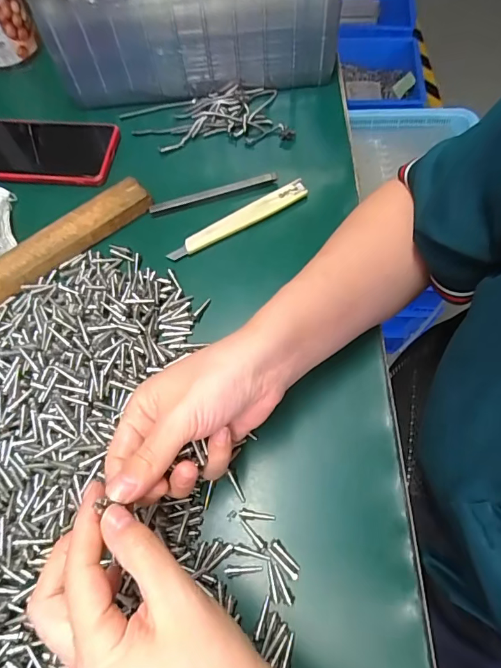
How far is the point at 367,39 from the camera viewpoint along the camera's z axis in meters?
1.383

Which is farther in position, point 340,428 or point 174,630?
point 340,428

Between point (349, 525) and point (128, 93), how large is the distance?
46.2 centimetres

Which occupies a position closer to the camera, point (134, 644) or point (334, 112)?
point (134, 644)

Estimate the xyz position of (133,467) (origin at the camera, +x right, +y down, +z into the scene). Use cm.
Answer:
(-6.2, 7.2, 22.7)

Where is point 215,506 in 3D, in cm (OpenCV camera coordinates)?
(-2.5, 12.3, 30.1)

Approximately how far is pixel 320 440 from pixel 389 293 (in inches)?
4.60

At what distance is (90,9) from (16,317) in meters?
0.275

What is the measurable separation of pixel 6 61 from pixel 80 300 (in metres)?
0.332

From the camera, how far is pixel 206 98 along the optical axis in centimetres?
47.3

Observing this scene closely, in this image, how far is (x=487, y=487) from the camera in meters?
0.224

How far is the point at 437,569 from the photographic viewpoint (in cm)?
39.8

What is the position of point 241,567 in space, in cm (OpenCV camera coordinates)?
(-0.6, 15.5, 27.9)

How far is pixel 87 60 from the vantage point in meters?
0.436

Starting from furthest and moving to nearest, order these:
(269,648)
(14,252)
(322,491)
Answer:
(14,252) > (322,491) > (269,648)

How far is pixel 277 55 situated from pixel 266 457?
38.7cm

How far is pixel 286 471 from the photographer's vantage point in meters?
0.309

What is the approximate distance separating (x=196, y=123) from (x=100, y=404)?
30.5 cm

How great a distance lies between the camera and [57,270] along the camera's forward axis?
0.392m

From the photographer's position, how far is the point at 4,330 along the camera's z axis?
363mm

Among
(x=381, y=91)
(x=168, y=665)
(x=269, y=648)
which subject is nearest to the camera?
(x=168, y=665)

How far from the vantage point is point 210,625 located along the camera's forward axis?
18.5cm

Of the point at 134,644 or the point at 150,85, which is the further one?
the point at 150,85
